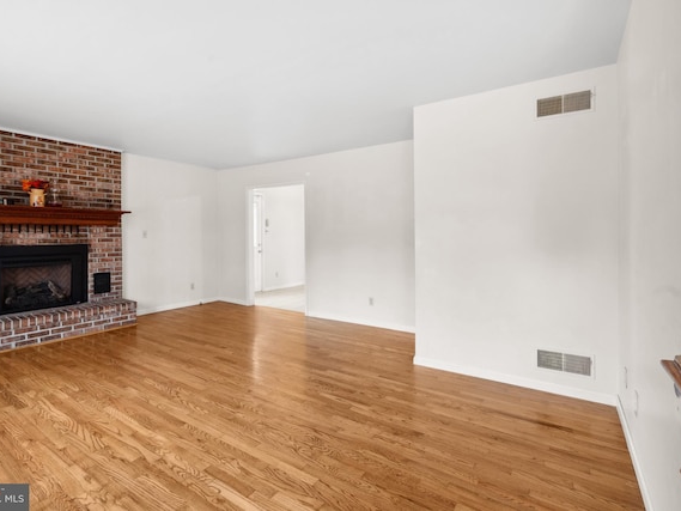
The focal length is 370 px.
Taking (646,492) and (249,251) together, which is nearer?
(646,492)

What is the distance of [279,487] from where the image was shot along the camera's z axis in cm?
177

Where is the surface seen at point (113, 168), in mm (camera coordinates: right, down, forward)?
(-3174, -1217, 5038)

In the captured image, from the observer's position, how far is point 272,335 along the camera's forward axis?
14.7 ft

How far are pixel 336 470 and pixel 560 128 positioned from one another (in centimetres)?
280

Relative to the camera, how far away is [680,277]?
119 centimetres

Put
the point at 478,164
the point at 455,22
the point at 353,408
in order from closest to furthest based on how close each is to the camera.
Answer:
the point at 455,22
the point at 353,408
the point at 478,164

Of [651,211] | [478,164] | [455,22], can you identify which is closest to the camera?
[651,211]

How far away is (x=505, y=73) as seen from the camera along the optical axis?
276cm

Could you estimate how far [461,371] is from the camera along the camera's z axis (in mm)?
3240

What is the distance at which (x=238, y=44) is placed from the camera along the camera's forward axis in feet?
7.54

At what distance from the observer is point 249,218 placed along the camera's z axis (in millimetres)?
6316

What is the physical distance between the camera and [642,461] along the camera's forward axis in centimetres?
183

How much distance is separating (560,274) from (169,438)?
2.91 meters

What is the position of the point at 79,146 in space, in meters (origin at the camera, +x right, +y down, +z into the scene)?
(-3.39, -1.41, 4.68)

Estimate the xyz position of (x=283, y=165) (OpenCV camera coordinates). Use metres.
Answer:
(-0.92, -1.43, 5.86)

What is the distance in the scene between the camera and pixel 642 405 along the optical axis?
1825 mm

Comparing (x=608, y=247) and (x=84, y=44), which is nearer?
(x=84, y=44)

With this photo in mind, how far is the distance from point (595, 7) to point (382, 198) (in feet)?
9.89

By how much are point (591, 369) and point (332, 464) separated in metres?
2.06

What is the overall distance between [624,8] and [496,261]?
1.74 m

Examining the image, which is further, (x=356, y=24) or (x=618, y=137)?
(x=618, y=137)

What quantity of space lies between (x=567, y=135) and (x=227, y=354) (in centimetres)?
353
